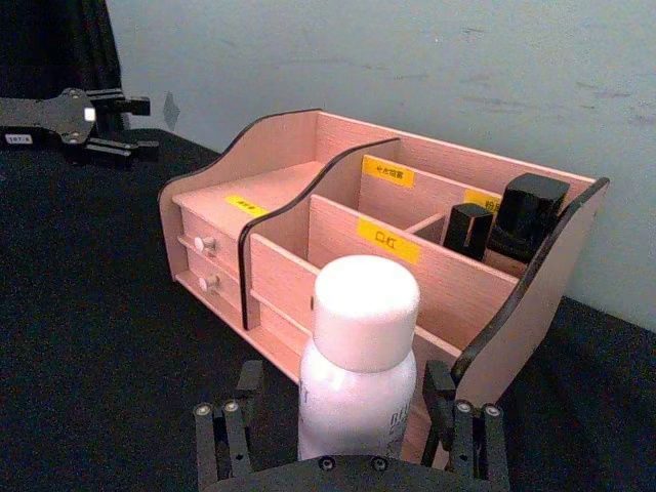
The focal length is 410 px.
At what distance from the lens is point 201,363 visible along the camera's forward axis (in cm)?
29.1

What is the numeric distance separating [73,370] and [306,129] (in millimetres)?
300

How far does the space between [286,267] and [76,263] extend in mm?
260

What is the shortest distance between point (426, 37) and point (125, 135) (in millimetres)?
647

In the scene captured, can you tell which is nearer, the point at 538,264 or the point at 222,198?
the point at 538,264

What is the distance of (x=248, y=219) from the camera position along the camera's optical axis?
31.3cm

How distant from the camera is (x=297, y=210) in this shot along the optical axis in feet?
0.991

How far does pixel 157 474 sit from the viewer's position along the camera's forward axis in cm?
22.0

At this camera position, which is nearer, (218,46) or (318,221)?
(318,221)

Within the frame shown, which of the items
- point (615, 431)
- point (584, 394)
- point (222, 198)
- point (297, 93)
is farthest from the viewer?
point (297, 93)

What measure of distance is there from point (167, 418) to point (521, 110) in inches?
15.20

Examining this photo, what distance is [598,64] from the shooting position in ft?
1.059

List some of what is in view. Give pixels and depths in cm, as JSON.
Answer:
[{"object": "bottle", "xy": [357, 359], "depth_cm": 13.1}]

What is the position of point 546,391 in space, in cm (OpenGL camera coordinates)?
(15.5, -10.1, -28.0)

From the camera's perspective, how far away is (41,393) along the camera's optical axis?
0.263 metres

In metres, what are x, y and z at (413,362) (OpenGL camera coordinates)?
(0.032, -0.043, -0.148)

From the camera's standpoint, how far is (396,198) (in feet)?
1.062

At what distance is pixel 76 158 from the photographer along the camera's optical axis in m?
0.350
